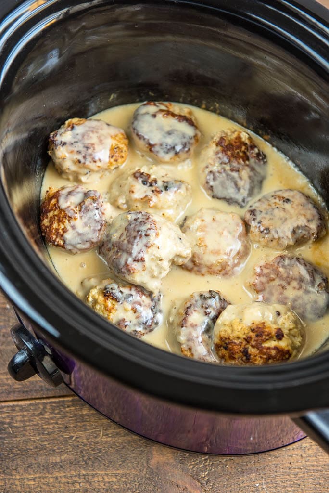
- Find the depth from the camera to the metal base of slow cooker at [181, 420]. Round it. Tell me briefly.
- 64 cm or so.
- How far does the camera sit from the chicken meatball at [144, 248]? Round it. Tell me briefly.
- 68 cm.
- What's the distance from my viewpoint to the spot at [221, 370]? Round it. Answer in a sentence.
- It's about 53 cm away.
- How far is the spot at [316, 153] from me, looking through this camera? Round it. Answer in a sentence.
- It's about 77 cm away.
